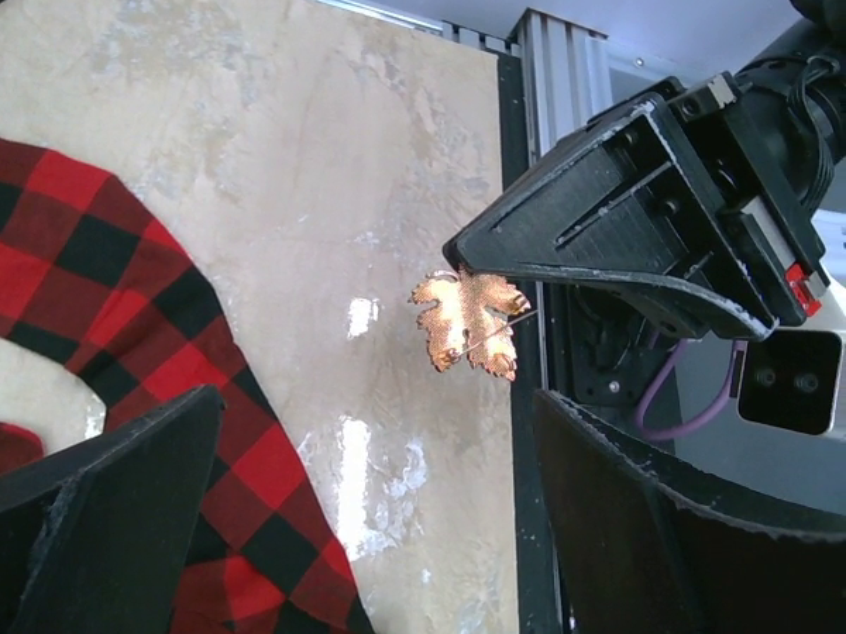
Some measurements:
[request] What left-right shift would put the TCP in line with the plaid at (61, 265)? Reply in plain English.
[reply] I need to move sideways to line up with the plaid at (61, 265), and the move is 0.206m left.
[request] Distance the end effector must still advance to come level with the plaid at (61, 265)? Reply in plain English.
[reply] The gripper's remaining advance to be level with the plaid at (61, 265) is 0.170m.
